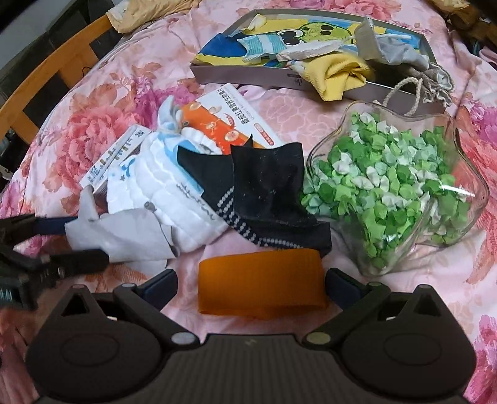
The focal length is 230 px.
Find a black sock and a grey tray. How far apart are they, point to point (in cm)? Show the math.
Black sock: at (266, 199), depth ≈ 15.9 cm
Grey tray: at (248, 79), depth ≈ 27.0 cm
Offset across the image ≈ 17.2 cm
Depth offset = 27.0 - 15.9 = 11.1 cm
Straight-line distance = sqrt(offset across the image^2 + depth offset^2) = sqrt(17.2^2 + 11.1^2) = 20.5 cm
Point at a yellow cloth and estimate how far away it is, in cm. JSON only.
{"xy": [338, 77], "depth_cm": 19.3}
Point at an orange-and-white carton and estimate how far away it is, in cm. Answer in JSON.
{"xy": [231, 124], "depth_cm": 20.4}
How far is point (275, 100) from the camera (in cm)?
25.2
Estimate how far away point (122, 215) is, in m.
0.16
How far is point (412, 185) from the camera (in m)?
0.13
